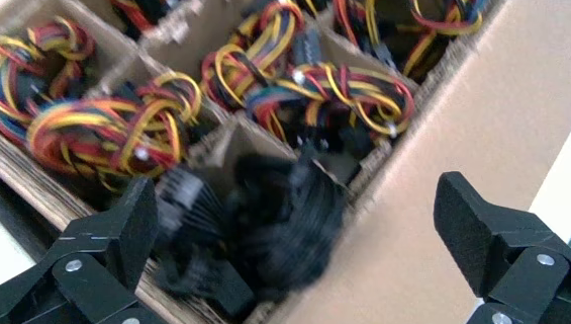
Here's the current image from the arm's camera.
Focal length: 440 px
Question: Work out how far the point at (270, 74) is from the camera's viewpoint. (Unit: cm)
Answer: 26.4

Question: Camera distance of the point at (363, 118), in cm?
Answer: 25.4

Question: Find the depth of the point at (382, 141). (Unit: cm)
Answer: 26.0

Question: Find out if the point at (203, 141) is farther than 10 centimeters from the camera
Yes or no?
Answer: yes

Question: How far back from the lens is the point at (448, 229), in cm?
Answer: 14.8

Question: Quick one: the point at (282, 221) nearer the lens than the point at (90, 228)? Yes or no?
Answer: no

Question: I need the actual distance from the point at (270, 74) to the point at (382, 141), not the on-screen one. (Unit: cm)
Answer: 7.7

